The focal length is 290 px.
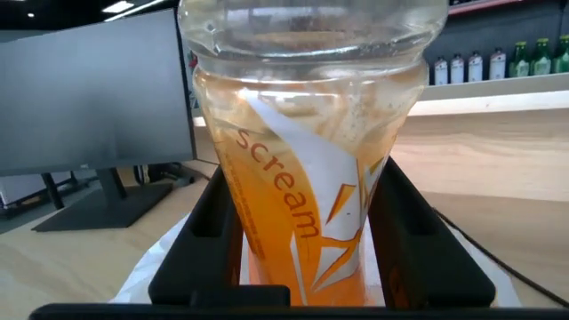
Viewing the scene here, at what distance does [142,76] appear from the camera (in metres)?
0.52

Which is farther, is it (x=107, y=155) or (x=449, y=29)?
(x=449, y=29)

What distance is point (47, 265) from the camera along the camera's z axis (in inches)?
18.25

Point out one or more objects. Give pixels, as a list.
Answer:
- bag (160, 258)
- bottle (306, 178)

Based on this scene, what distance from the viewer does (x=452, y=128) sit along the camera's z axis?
42.6cm

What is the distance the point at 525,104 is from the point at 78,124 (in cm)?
75.9

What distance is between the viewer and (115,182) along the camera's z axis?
63.6 cm

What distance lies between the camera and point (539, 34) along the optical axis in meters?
1.53

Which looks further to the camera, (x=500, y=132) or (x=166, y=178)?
(x=166, y=178)

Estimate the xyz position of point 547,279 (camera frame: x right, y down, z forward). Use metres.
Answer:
(0.260, 0.118, 0.287)

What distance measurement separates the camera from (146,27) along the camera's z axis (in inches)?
20.07

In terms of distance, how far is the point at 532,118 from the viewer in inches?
14.74

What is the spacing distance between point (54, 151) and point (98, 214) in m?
0.18

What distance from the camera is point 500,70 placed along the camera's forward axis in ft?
5.00

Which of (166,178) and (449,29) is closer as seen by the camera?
(166,178)

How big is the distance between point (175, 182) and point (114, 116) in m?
0.21

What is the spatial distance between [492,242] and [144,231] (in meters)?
0.52

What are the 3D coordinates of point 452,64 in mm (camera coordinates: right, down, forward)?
(942, -537, 1614)
